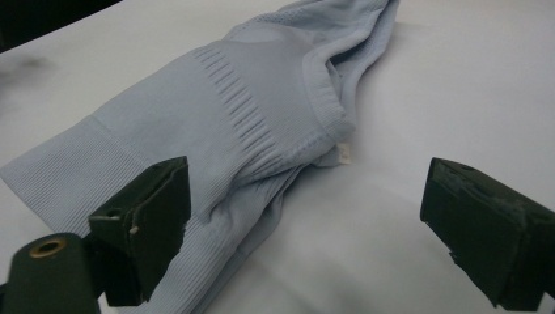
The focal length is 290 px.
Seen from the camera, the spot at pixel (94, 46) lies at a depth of 40.1 cm.
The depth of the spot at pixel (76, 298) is 4.7 cm.
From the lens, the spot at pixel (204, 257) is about 14.0 cm away.
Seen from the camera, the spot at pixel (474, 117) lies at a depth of 18.5 cm.
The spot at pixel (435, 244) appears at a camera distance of 13.5 cm.
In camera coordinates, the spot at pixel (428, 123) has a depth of 18.8 cm.
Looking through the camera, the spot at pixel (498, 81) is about 20.4 cm away.
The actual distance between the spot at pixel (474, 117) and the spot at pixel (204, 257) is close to 18.7 cm.
